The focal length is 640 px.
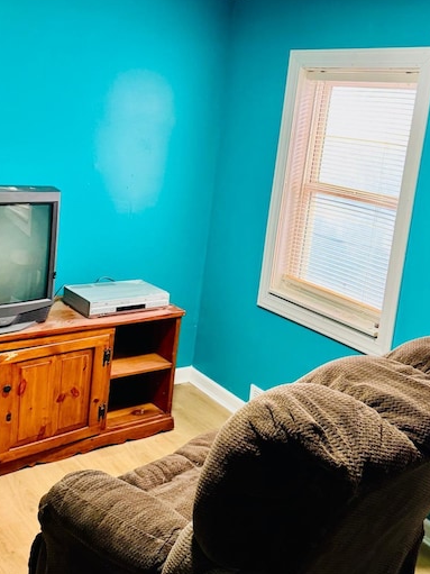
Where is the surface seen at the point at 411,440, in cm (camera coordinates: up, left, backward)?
(-30, -39, -129)

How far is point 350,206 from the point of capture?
316 cm

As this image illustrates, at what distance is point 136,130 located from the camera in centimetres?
342

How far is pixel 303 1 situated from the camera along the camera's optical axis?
3.16 meters

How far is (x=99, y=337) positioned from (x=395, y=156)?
5.33 ft

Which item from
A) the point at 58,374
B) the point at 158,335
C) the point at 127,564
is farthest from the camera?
the point at 158,335

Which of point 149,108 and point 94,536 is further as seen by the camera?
point 149,108

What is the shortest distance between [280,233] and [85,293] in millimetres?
1087

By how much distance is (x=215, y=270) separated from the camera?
3895mm

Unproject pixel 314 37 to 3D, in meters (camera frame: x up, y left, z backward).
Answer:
(1.27, -0.51, -3.13)

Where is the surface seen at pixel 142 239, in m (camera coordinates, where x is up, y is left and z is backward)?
(0.27, 0.42, -3.64)

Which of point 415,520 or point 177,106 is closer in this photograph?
point 415,520

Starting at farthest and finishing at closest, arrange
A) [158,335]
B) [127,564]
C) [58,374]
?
1. [158,335]
2. [58,374]
3. [127,564]

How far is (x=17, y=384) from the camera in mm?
2815

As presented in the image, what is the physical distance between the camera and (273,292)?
3.49 metres

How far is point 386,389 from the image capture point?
1373 millimetres

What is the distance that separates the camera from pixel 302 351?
10.9 feet

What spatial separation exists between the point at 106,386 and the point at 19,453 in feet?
1.57

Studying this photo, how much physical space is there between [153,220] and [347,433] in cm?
263

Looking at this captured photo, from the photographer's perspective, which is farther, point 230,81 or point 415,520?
point 230,81

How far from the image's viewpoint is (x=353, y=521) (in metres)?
1.32

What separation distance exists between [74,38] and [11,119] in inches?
20.3

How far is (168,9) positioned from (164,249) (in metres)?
1.36
